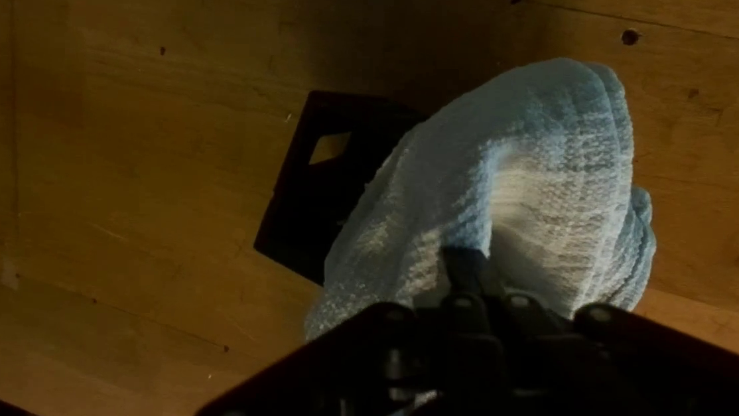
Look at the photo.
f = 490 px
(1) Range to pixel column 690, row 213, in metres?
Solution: Looks like 0.297 m.
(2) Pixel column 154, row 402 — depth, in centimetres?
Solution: The camera is 45.2 cm from pixel column 154, row 402.
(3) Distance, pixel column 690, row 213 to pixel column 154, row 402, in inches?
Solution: Around 18.2 in.
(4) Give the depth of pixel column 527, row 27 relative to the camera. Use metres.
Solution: Looks like 0.301 m.
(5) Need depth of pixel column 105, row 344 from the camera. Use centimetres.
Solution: Roughly 45.5 cm.
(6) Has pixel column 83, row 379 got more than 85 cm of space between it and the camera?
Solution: no
